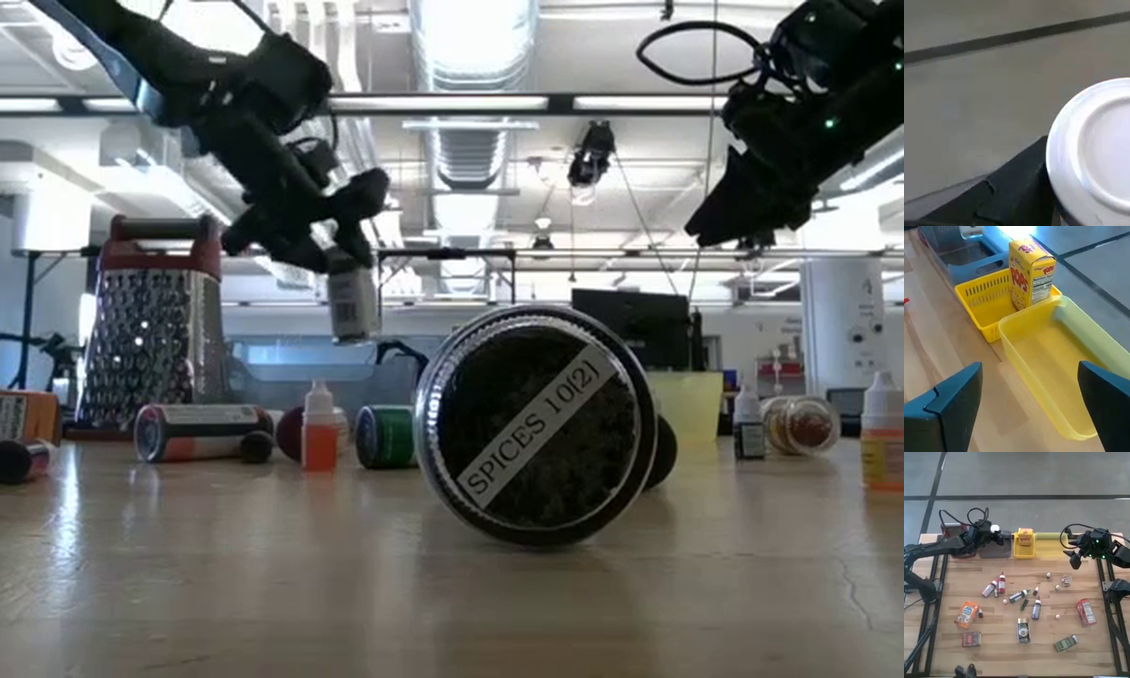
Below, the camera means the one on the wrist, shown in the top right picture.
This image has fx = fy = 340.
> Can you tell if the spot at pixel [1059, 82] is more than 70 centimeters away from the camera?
yes
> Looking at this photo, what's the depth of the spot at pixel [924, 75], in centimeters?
The depth of the spot at pixel [924, 75] is 155.0 centimeters.
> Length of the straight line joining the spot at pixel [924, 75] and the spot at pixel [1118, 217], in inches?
The vector from the spot at pixel [924, 75] to the spot at pixel [1118, 217] has a length of 60.5 inches.
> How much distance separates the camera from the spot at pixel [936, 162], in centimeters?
Along the camera's viewing axis, the spot at pixel [936, 162] is 129.7 centimeters out.
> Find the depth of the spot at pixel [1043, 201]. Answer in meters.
Seen from the camera, the spot at pixel [1043, 201] lies at a depth of 0.087 meters.
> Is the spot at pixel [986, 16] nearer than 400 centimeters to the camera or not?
yes
